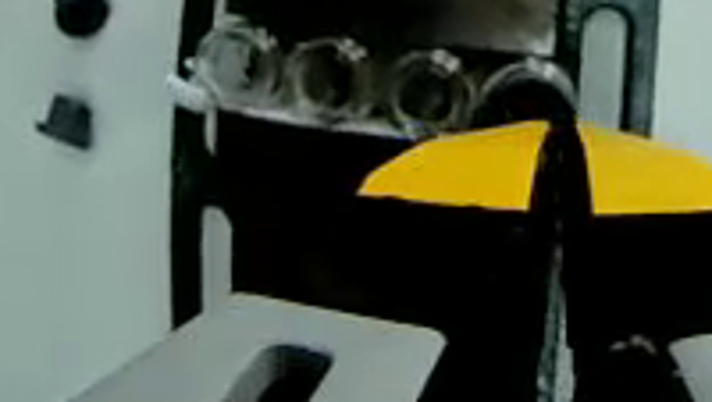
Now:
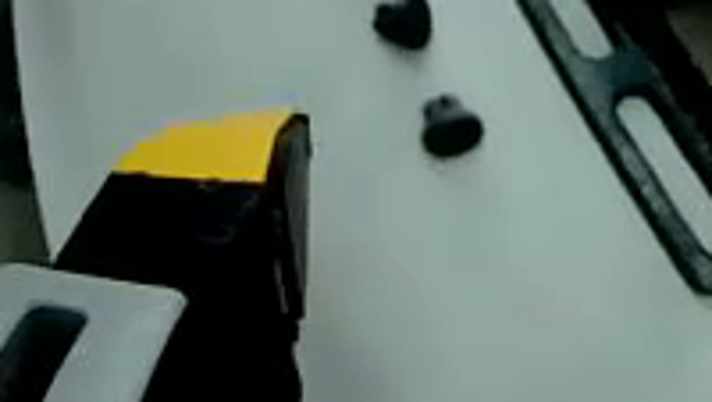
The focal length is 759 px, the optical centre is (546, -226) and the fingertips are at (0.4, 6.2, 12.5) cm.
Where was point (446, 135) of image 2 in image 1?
[67, 122]
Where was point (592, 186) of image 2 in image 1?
[156, 245]
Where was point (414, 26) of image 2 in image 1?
[85, 18]
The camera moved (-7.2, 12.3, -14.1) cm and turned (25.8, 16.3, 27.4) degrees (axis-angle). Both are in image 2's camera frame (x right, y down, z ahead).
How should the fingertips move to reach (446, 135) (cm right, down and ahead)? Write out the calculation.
Same point in image 1: (67, 122)
Lens distortion: too large to triangulate
Depth ≈ 19.8 cm
Right of the camera ≈ -2.9 cm
Down from the camera ≈ 10.3 cm
From the fingertips = (right, down, depth) - fingertips = (-2.9, 10.3, 19.8) - (0.4, 6.2, 12.5) = (-3.3, 4.1, 7.3) cm
Between the fingers? no
